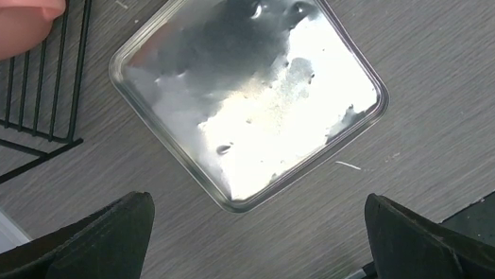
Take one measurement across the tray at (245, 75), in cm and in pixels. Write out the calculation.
Actual size ≈ 18.8 cm
Opposite edges: (162, 141), (330, 10)
Size in pixels = √((330 - 162)² + (141 - 10)²) = 213 px
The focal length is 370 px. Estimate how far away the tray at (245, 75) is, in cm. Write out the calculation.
Distance = focal length · actual size / size in pixels = 370 · 18.8 / 213 = 32.7 cm
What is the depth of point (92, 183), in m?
0.37
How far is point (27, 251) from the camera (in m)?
0.09
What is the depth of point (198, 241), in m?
0.38
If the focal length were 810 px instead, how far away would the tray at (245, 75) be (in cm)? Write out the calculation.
Distance = focal length · actual size / size in pixels = 810 · 18.8 / 213 = 71.5 cm
